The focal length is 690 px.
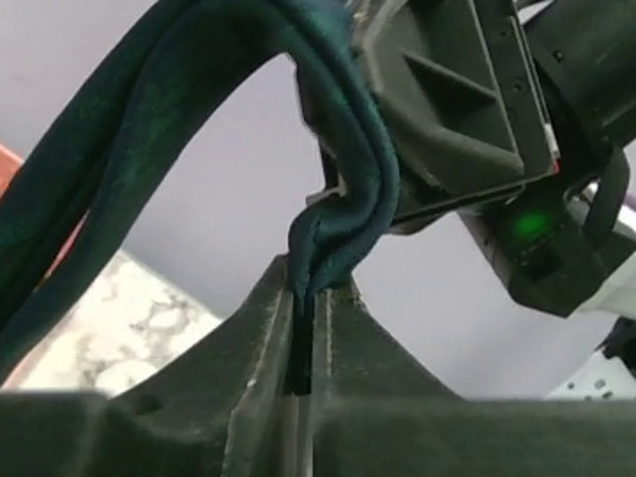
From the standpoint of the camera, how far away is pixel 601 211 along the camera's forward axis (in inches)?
12.14

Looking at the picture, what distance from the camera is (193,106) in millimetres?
138

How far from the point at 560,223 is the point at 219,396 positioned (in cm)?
26.1

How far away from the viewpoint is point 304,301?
0.386ft

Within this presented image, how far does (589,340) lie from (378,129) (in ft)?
2.78

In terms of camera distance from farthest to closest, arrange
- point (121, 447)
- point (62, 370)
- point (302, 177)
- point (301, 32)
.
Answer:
point (302, 177) → point (62, 370) → point (301, 32) → point (121, 447)

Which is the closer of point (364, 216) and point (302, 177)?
point (364, 216)

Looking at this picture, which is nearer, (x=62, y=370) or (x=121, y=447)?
(x=121, y=447)

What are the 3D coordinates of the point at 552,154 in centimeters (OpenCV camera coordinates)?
(6.7, -2.4, 19.3)

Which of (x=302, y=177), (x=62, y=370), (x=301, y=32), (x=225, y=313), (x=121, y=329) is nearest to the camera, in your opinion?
(x=301, y=32)

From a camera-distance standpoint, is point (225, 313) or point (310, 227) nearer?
point (310, 227)

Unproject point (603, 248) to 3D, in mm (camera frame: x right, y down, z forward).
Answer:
(135, 4, 325)

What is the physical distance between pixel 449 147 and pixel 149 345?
60.2cm

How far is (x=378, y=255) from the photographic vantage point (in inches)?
32.81

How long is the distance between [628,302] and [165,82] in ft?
1.05

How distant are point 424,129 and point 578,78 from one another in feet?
0.44

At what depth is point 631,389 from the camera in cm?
47.7

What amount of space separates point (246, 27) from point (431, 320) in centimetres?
77.7

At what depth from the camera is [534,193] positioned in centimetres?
31.5

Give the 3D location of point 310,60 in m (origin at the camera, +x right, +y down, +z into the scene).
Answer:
(-0.001, -0.034, 0.131)

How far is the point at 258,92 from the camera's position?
0.75m

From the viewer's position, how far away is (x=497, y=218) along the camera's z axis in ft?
1.07

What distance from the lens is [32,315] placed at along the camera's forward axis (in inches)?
5.66
